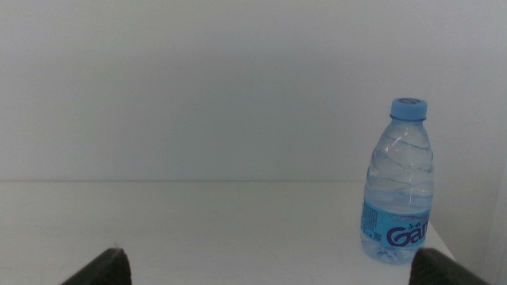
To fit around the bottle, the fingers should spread 2.4 in.
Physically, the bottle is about 6.5 in in length.
